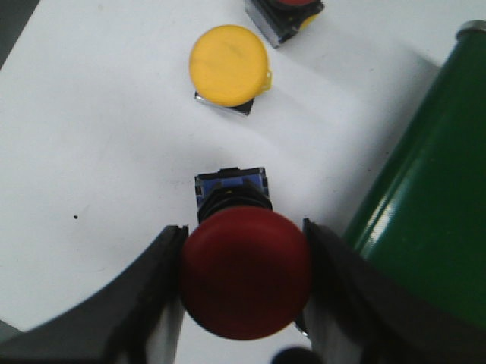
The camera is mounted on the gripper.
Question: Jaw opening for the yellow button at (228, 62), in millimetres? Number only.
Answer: 38

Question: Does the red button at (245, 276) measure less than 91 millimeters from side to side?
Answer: Yes

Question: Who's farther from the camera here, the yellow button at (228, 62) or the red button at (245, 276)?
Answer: yellow button

